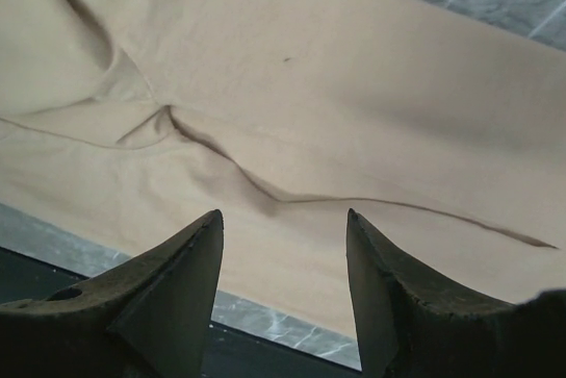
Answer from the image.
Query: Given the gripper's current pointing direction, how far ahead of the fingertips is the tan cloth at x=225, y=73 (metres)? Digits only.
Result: 0.103
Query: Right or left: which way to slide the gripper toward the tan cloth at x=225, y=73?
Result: left
